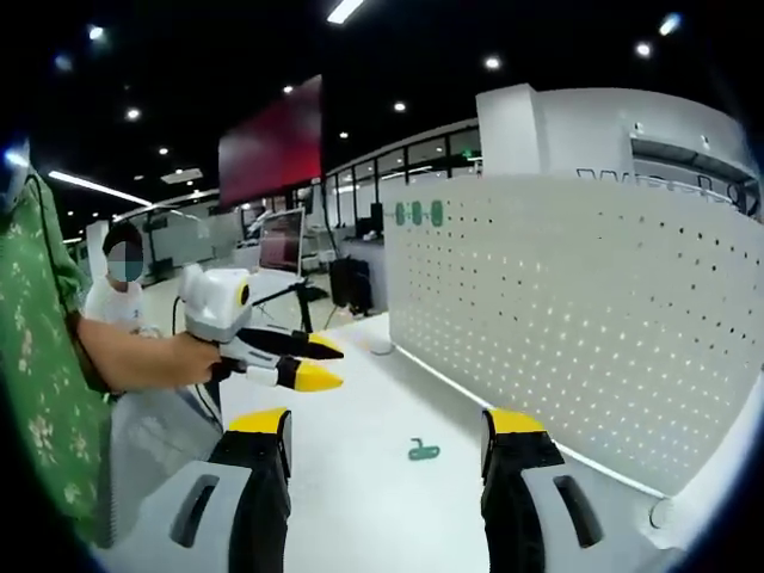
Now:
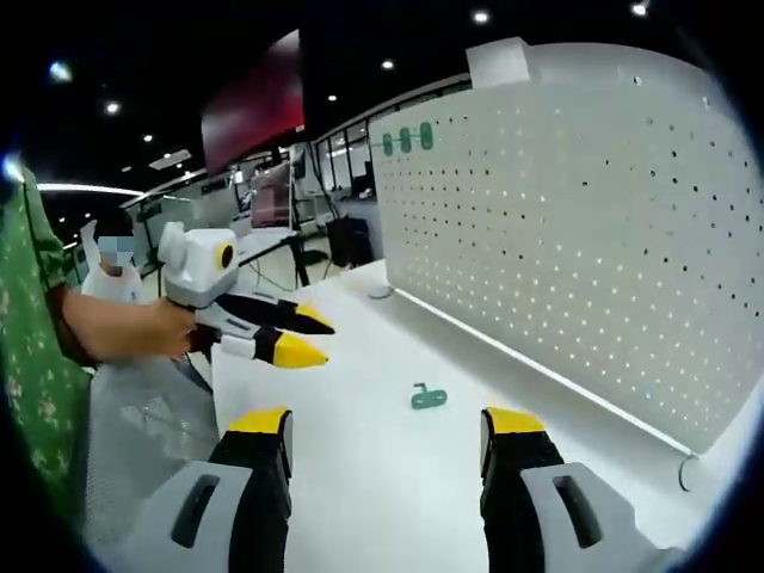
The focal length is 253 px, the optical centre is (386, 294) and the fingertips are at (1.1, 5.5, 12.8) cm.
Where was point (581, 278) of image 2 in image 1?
[569, 338]
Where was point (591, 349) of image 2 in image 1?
[575, 399]
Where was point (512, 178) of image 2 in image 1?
[512, 252]
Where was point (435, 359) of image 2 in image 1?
[430, 417]
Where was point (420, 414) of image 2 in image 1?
[415, 465]
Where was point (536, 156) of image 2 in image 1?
[535, 236]
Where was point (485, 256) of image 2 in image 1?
[481, 319]
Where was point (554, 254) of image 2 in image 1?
[545, 317]
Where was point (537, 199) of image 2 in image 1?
[534, 267]
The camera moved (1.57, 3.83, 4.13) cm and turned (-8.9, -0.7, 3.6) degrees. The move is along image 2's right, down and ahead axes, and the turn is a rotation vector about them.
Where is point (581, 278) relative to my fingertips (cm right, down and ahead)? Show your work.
Same point in image 1: (569, 338)
Lens distortion: too large to triangulate
Depth by eye ≈ 21.7 cm
Right of the camera ≈ 21.6 cm
Down from the camera ≈ -1.8 cm
Offset = (right, down, depth) - fingertips = (21.6, -1.8, 21.7) - (1.1, 5.5, 12.8) = (20.5, -7.3, 8.9) cm
If I closed now, would that point be between the fingertips? no
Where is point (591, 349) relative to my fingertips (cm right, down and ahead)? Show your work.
Same point in image 1: (575, 399)
Lens distortion: too large to triangulate
Depth by eye ≈ 22.4 cm
Right of the camera ≈ 24.7 cm
Down from the camera ≈ 6.5 cm
Offset = (right, down, depth) - fingertips = (24.7, 6.5, 22.4) - (1.1, 5.5, 12.8) = (23.6, 1.0, 9.6) cm
If I closed now, would that point be between the fingertips? no
